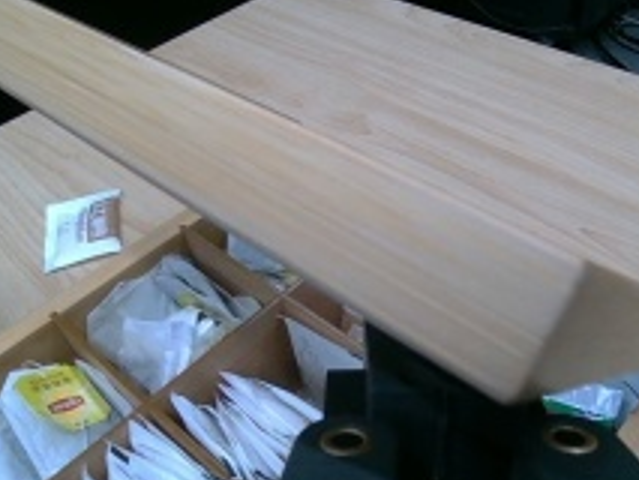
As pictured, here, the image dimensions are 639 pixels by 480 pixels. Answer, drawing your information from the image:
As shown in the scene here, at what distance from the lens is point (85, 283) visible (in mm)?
294

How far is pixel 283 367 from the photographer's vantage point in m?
0.28

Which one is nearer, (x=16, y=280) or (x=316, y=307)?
(x=316, y=307)

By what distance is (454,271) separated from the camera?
63 millimetres

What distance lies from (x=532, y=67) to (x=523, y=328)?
0.51 meters

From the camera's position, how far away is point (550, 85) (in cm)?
50.3

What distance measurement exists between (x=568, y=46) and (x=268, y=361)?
72.08 inches

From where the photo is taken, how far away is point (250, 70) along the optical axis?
1.872 ft

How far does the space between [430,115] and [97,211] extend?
24.7 cm

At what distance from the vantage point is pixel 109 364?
262mm

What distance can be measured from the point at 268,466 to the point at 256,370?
0.06 m

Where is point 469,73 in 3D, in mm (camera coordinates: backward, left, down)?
(-528, -121, -133)

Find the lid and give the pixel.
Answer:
[328,181]

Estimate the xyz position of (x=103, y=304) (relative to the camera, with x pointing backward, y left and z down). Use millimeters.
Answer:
(-292, 94, 29)

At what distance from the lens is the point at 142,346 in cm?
27.7

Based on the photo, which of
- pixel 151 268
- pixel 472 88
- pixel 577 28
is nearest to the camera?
pixel 151 268

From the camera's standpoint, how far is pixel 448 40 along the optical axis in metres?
0.57

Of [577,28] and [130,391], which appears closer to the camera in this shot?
[130,391]
